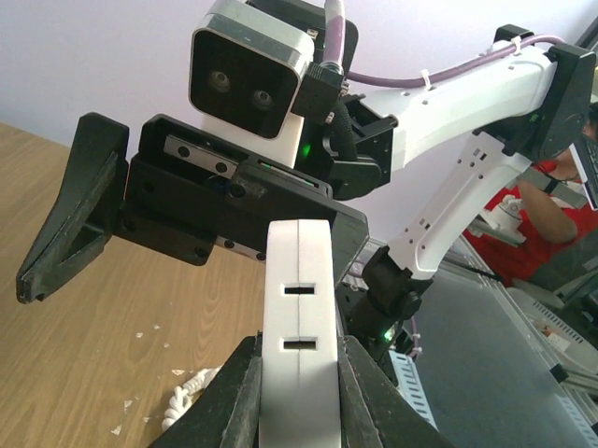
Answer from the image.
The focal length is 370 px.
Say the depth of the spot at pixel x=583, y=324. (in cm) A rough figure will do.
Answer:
Close to 136 cm.
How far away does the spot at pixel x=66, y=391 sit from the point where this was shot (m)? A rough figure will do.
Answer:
Roughly 0.33 m.
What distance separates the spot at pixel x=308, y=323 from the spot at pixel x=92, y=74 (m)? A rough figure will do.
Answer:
My estimate is 0.71 m.
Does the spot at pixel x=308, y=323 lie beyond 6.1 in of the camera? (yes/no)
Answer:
no
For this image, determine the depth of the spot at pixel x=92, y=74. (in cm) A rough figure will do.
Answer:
I'd say 62 cm.
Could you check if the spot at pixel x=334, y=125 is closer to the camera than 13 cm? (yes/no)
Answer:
no
